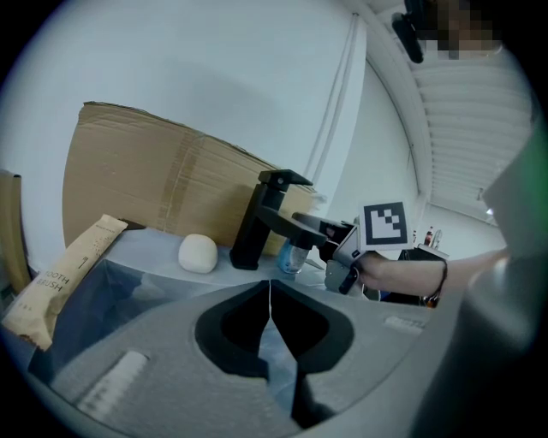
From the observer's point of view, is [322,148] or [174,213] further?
[322,148]

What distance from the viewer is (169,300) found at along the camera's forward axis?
12.8 cm

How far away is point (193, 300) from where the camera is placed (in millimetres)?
64

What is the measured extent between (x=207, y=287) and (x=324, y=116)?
1.672 feet

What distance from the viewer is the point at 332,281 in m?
0.176

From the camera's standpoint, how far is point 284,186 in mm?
199

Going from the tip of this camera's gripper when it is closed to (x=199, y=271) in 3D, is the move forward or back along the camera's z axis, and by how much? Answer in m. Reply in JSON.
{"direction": "forward", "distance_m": 0.043}

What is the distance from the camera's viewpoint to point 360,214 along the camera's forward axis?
15.0cm

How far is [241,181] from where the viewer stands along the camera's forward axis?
0.249 metres

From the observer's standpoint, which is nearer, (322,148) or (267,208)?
(267,208)

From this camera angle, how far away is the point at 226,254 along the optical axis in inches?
9.21

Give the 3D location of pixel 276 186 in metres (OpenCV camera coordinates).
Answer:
(0.005, -0.048, 0.194)

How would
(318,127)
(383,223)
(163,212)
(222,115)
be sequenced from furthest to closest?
(318,127)
(222,115)
(163,212)
(383,223)

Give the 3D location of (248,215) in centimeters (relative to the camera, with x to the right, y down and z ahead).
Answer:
(-3.9, -0.4, 21.0)

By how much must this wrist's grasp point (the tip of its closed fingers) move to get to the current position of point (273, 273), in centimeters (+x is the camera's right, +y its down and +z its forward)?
(-0.6, 5.4, 12.6)

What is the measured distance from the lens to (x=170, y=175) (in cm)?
19.1

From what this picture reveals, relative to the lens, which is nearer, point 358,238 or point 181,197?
point 358,238

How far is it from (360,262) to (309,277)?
14.5 centimetres

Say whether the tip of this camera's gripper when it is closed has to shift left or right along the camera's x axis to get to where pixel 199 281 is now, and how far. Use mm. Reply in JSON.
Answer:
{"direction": "left", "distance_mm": 102}

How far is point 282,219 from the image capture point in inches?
5.41

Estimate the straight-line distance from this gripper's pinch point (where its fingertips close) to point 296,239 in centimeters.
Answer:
3.6

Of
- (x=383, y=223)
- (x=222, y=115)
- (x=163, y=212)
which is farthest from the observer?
(x=222, y=115)

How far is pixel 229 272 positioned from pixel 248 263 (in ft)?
0.129

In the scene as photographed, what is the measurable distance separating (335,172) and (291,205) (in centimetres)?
19.1

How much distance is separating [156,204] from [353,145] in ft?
3.356

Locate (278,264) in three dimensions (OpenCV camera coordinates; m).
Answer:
(0.012, 0.097, 0.255)

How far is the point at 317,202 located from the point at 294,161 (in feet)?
0.423
